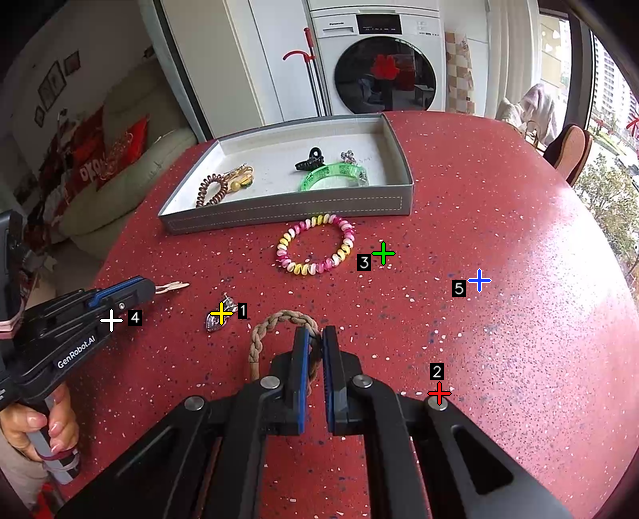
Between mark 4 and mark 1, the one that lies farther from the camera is mark 1.
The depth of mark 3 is 8.0 inches.
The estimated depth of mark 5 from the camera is 6.6 inches.
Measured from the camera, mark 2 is 5.1 inches away.
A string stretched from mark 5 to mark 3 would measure 3.4 inches.
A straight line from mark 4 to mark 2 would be 8.7 inches long.
